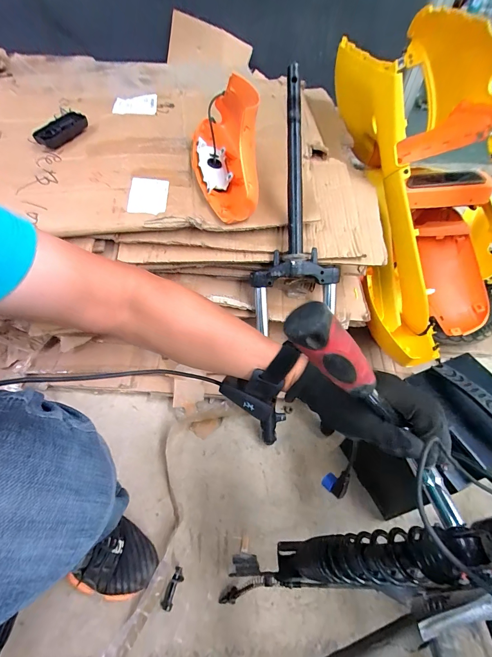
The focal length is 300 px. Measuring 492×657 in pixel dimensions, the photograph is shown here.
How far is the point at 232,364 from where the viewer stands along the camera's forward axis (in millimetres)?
325

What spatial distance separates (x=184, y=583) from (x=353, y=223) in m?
0.741

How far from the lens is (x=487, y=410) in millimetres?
412

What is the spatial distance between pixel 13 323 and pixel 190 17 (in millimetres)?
1089

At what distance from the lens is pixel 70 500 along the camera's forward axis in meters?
0.154

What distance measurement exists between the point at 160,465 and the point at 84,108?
81.2 cm

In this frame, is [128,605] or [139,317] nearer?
[139,317]

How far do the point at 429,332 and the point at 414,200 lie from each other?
321 mm

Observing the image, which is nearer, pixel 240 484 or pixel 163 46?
pixel 240 484

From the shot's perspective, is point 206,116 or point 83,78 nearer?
point 206,116

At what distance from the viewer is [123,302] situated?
302mm

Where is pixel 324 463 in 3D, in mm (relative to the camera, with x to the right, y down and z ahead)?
(166, 286, 643)

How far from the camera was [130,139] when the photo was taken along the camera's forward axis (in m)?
0.636

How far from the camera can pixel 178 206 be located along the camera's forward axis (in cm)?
58.3

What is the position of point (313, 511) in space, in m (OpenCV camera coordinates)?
(0.130, 0.354, 0.583)

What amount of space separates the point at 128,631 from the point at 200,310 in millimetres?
531

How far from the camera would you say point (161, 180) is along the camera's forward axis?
0.587m

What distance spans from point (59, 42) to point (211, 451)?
4.736 ft

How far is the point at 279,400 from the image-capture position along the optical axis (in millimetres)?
728

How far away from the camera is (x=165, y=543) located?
543 millimetres

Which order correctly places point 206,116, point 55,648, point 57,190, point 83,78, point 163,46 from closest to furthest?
point 55,648 → point 57,190 → point 206,116 → point 83,78 → point 163,46

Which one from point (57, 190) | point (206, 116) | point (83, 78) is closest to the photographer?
point (57, 190)

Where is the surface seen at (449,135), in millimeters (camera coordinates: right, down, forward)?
(473, -448, 701)
